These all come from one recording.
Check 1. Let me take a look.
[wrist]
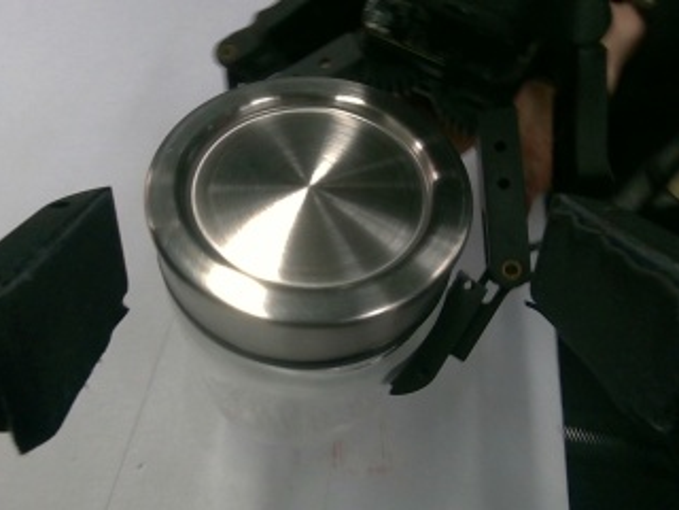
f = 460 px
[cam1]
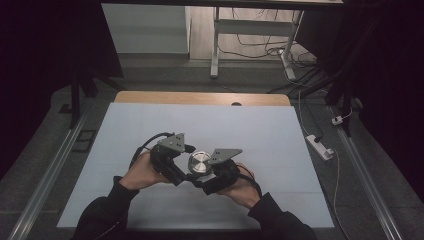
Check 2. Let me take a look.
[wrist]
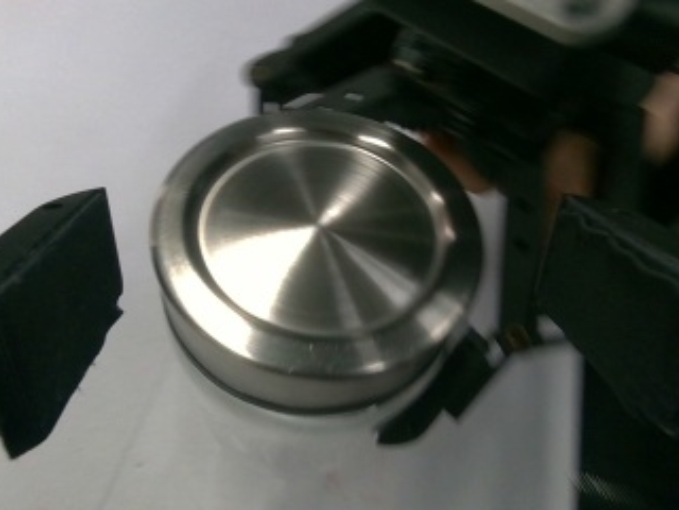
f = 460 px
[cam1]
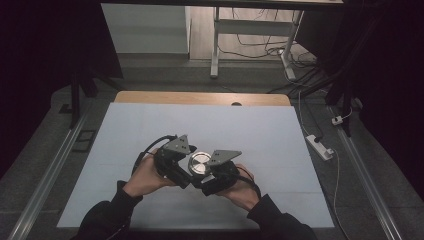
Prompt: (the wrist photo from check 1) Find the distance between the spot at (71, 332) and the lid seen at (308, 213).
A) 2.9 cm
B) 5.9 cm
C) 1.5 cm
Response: B

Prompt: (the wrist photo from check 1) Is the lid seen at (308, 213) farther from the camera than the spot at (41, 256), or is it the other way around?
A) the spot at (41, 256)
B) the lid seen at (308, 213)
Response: B

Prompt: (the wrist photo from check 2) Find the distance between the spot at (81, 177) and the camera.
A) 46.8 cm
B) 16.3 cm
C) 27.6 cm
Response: C

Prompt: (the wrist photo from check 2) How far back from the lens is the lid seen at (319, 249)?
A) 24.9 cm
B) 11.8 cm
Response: B

